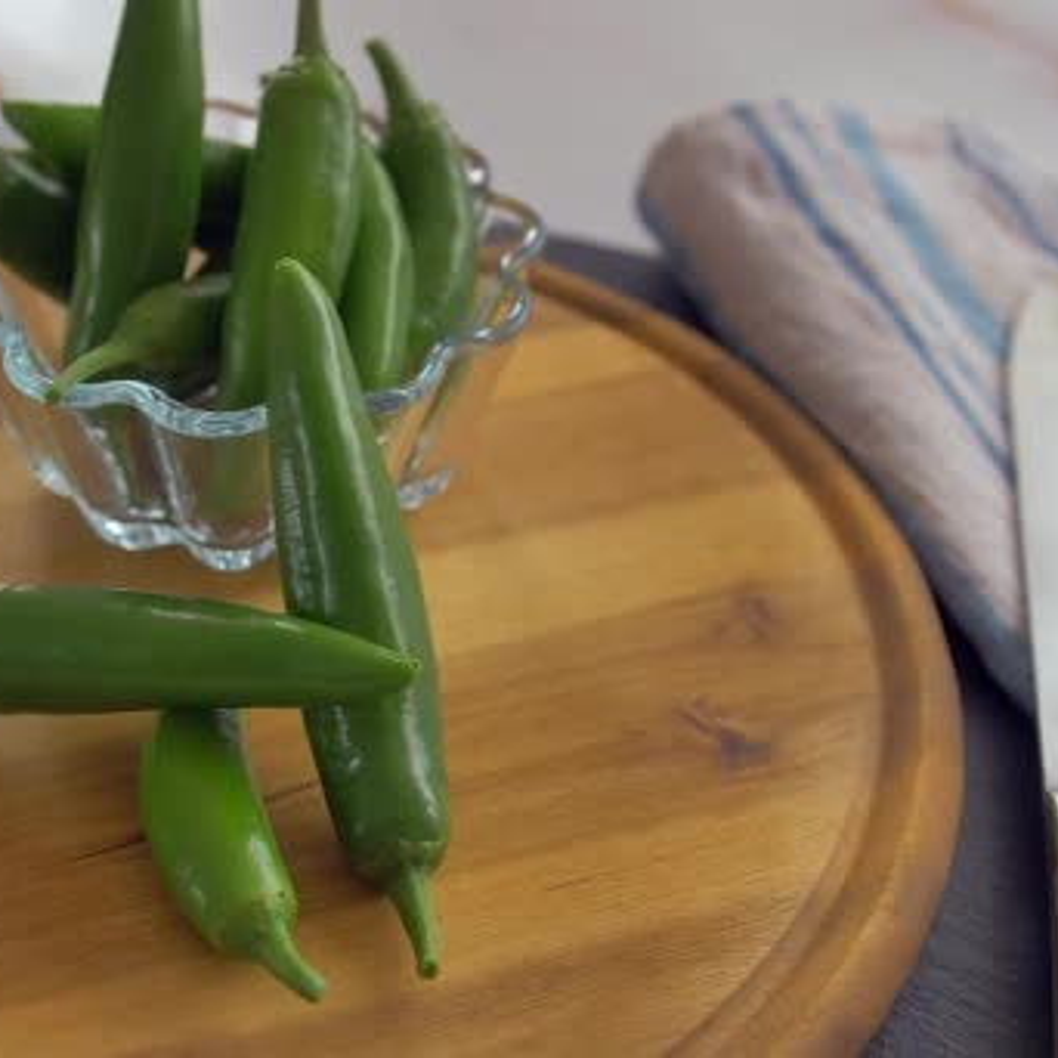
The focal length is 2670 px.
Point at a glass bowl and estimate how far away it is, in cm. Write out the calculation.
Pixel: (196, 447)
Endpoints: (4, 422), (499, 366)
Apparent size = sqrt((499 - 4)**2 + (422 - 366)**2) = 498 px
Physical size ~ 10.0 cm
Depth = focal length * physical size / apparent size = 2670 * 10.0 / 498 = 53.6 cm
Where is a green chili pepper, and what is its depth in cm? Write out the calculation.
Pixel: (360, 601)
Endpoints: (292, 261), (428, 972)
Apparent size = sqrt((428 - 292)**2 + (972 - 261)**2) = 724 px
Physical size ~ 12.9 cm
Depth = focal length * physical size / apparent size = 2670 * 12.9 / 724 = 47.6 cm
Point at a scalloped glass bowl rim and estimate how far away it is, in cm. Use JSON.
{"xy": [255, 416], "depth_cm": 49.9}
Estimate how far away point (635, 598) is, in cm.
53.2
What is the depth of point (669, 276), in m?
0.67
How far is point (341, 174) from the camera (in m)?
0.52
